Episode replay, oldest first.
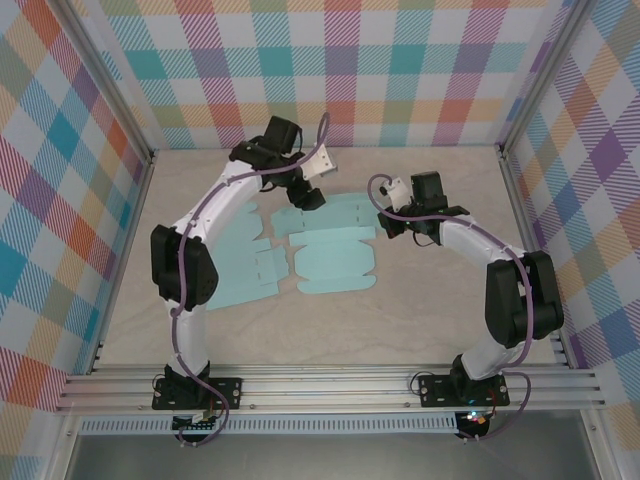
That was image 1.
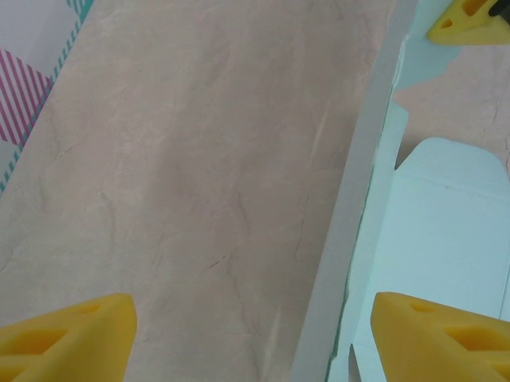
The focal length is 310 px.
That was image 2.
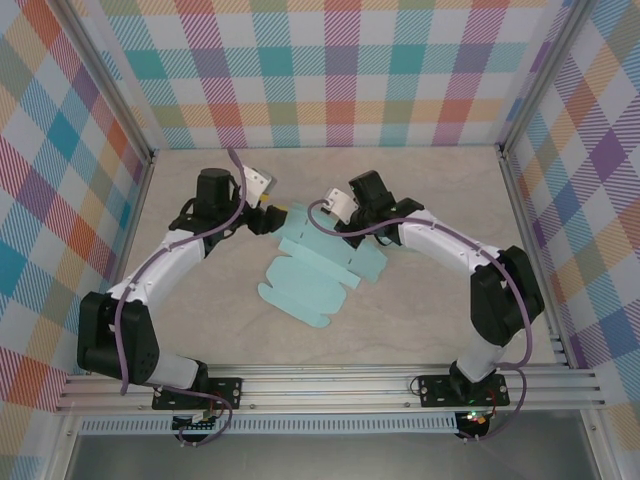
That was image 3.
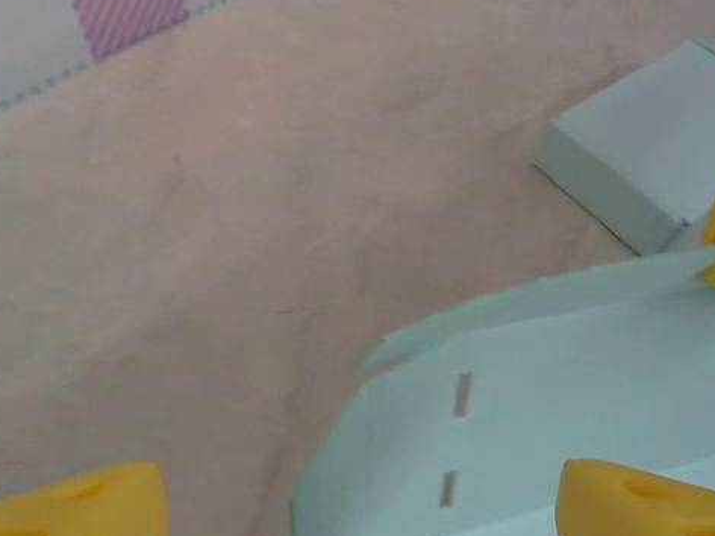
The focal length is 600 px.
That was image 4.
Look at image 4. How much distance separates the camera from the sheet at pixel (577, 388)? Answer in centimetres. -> 21.7 cm
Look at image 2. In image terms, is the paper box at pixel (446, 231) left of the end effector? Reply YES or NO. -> NO
